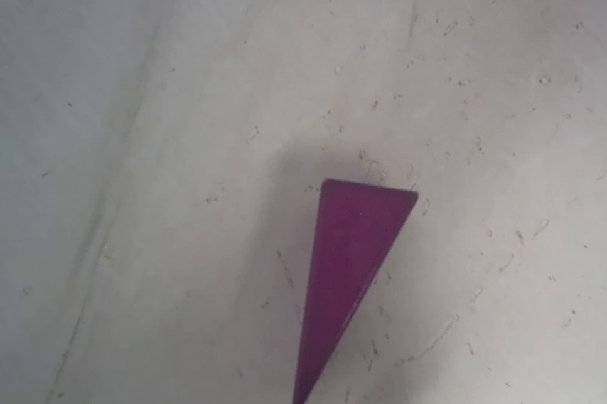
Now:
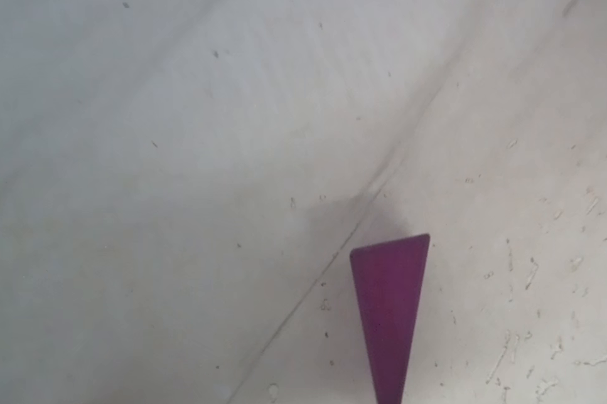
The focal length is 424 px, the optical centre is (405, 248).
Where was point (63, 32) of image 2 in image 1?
out of view
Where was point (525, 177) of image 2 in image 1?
[279, 170]
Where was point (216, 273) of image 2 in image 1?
out of view
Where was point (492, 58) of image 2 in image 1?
[198, 38]
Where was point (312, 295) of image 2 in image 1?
out of view
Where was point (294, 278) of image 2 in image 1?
[21, 401]
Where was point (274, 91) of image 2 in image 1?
out of view
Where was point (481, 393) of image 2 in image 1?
out of view
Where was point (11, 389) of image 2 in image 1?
out of view
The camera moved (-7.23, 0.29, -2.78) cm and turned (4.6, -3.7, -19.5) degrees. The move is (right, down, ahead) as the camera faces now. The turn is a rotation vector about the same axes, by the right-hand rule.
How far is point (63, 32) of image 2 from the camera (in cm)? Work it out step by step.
Same point in image 1: out of view, so can't triangulate
Estimated depth ≈ 16.1 cm
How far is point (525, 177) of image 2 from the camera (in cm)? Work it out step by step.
Same point in image 1: (279, 170)
Lens distortion: small
With the camera's turn undone = (279, 170) rotated by (-4.6, 3.7, 19.5) degrees = (336, 173)
Parallax in x = 336 − 525 = -189 px
Pixels from centre = 336 − 405 = -69 px
Depth = (focal length × move right − pixels from centre × move ahead) / parallax = (424 × (-7.23) − (-69) × (-2.78)) / (-189) = (-3065.52 − 191.82) / (-189) = -3257.34 / (-189) = 17.2 cm
